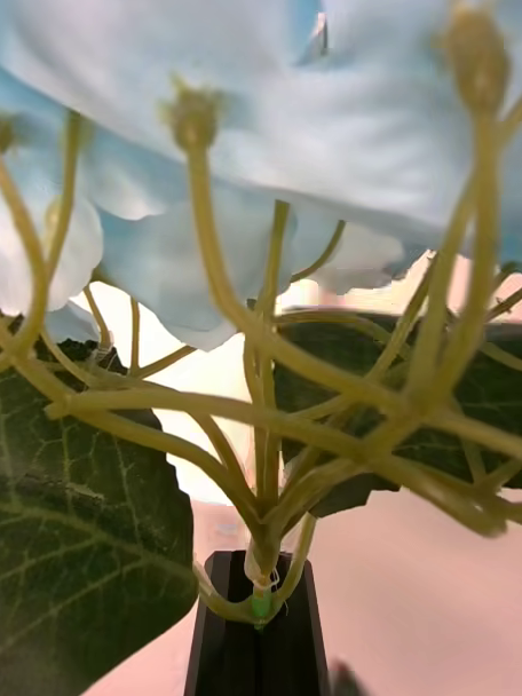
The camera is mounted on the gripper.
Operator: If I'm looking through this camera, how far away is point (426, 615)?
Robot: The camera is 26.9 centimeters from point (426, 615).
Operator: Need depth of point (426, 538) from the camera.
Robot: 26.4 centimeters from the camera.
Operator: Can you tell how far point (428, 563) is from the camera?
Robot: Roughly 26.5 centimeters from the viewpoint.
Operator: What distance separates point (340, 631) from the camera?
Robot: The depth is 28.3 centimeters.
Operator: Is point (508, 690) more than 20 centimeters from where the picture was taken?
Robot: Yes.
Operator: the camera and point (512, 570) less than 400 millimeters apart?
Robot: Yes.
